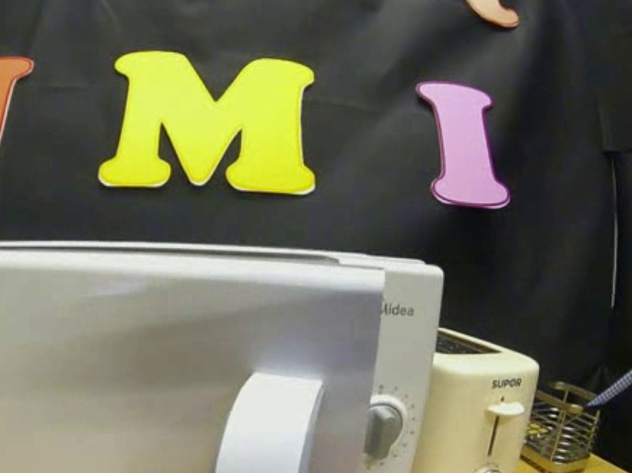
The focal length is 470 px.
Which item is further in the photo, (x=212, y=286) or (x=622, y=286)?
(x=622, y=286)

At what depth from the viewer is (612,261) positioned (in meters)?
0.898

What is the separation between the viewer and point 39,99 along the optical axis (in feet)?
2.096

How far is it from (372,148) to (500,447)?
581 mm

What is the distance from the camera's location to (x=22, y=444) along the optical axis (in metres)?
0.118

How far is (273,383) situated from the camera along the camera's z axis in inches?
4.39

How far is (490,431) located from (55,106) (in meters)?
0.773

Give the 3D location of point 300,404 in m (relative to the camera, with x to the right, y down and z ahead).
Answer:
(-0.003, 0.046, 0.105)

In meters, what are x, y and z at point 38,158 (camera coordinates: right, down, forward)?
(-0.419, -0.161, 0.628)

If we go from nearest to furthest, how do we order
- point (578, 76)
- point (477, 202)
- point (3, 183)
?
point (3, 183) → point (477, 202) → point (578, 76)

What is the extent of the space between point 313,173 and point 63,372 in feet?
2.176

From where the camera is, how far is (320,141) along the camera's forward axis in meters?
0.772

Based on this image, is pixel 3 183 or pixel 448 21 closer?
pixel 3 183

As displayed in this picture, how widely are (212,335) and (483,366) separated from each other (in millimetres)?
303

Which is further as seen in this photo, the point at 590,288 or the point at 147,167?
the point at 590,288

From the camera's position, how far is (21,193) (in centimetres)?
61.1

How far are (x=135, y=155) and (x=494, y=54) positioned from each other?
76.3 centimetres

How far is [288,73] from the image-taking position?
2.553 feet

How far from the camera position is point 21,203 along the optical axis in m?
0.609

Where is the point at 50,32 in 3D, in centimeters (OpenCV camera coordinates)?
(-43.7, -44.5, 65.6)

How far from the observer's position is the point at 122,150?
0.674 metres

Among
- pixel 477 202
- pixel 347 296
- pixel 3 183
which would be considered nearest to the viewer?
pixel 347 296

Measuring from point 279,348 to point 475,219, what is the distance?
753mm
